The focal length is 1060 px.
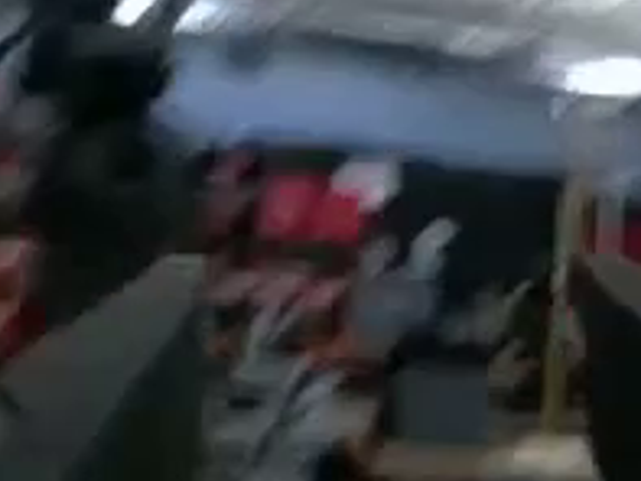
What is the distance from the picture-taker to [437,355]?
2489mm

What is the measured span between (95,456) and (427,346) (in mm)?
2458

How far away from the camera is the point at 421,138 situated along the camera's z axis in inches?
205.91

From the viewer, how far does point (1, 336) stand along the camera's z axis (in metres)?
2.541

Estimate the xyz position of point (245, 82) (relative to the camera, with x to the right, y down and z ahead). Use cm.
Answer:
(-37.7, -79.4, 518.9)

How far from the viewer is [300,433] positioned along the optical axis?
2.445 metres

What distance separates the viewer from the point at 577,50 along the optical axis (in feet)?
17.385

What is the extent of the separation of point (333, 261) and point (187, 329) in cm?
242.9

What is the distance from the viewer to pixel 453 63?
528.0 centimetres

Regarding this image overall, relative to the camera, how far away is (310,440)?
2448 millimetres

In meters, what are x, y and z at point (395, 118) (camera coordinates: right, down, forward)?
(0.370, -0.619, 5.238)

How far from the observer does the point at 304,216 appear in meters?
2.498

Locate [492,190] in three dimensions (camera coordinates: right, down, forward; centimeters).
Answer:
(84.6, -26.0, 522.1)

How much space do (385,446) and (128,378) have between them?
2.412 m

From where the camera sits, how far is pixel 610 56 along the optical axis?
5311mm
